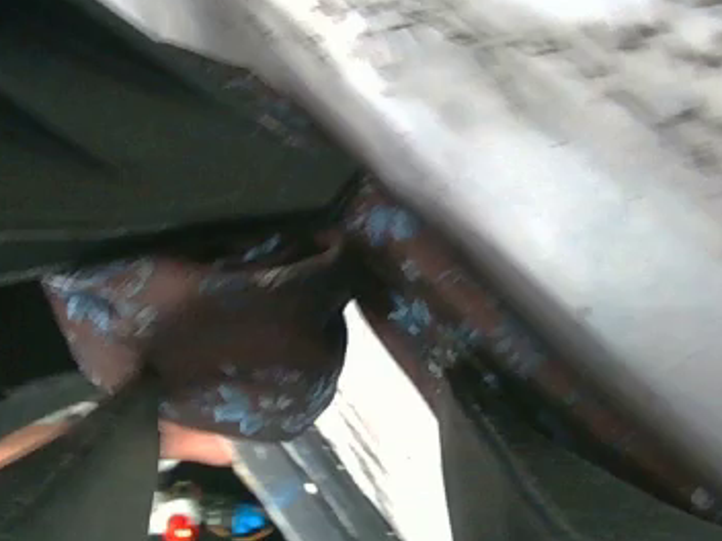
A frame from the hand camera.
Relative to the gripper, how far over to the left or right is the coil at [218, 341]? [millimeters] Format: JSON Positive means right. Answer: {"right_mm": -14}
